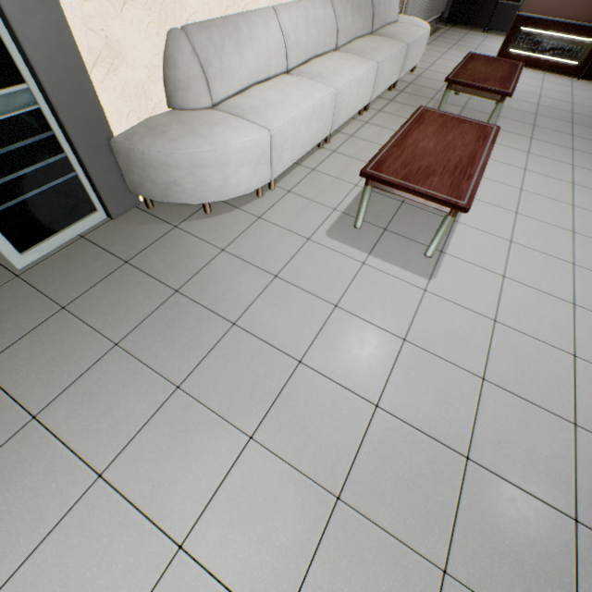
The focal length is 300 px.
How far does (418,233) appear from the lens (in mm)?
2619

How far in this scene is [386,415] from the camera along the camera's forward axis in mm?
1632

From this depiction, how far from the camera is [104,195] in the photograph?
2.33m

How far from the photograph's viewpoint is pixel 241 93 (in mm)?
2732

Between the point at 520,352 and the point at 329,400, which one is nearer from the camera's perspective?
the point at 329,400

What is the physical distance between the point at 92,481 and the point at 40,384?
0.65 m

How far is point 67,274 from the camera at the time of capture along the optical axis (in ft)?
6.91

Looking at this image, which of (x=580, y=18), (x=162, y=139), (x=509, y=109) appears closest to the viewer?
(x=162, y=139)

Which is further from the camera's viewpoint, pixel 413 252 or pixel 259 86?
pixel 259 86

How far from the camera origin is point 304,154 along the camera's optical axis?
3.07 metres

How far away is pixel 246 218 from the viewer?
2.61 metres

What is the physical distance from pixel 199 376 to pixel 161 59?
7.88 feet

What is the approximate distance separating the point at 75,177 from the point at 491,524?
328 centimetres

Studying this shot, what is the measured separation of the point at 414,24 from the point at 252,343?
643cm

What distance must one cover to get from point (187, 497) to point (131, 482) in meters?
0.27

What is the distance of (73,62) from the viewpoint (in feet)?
5.91

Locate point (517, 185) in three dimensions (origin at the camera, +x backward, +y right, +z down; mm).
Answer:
(-3227, 2415, -1205)

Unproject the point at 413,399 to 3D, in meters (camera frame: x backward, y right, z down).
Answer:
(-1.70, 0.67, 0.59)

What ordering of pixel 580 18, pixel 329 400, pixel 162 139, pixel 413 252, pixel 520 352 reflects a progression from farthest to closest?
1. pixel 580 18
2. pixel 413 252
3. pixel 162 139
4. pixel 520 352
5. pixel 329 400

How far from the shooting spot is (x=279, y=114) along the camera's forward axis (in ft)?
8.30

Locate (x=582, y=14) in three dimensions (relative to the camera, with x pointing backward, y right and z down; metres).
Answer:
(-5.29, 5.12, -5.04)

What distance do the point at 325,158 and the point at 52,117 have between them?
2.41 metres

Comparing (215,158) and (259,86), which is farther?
(259,86)
